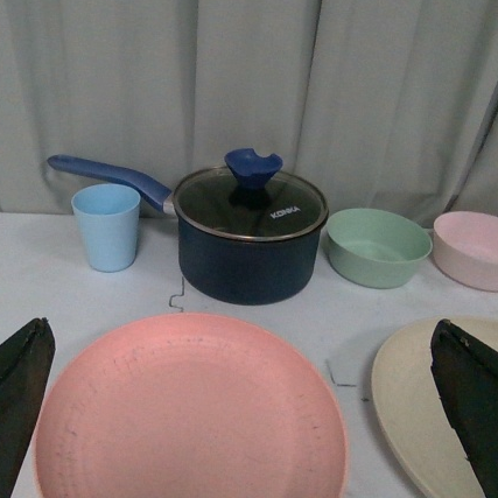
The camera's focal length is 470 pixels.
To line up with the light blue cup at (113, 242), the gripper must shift left.
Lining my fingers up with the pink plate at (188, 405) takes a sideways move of 1 cm left.
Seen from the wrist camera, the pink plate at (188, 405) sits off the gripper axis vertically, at 26 cm down.
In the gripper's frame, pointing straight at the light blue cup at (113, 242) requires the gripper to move down.
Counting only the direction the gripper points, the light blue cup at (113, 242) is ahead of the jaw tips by 37 cm.
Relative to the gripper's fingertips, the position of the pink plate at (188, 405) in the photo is lower.
